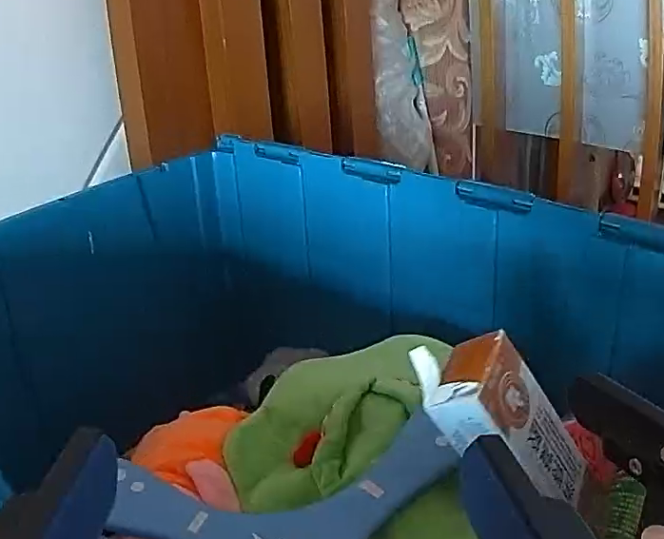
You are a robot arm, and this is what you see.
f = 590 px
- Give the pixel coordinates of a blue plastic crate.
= x=191, y=253
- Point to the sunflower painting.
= No sunflower painting in this image.
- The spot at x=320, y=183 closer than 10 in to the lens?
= No.
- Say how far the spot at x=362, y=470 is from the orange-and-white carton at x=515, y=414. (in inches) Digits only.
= 4.4
